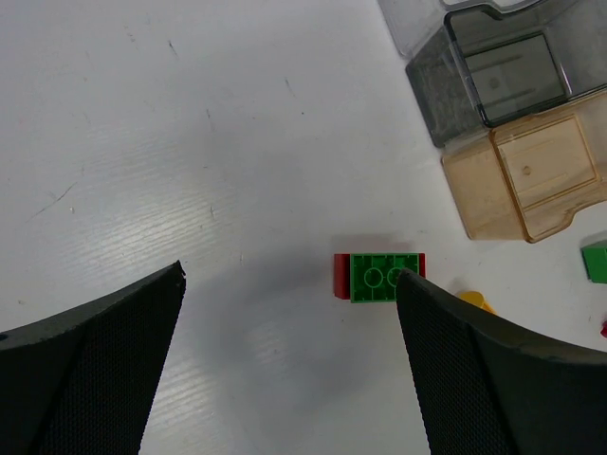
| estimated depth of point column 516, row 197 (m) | 0.241 |
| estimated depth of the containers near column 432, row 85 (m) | 0.277 |
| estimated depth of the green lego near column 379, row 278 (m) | 0.244 |
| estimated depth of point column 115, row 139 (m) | 0.252 |
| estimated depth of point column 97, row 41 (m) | 0.254 |
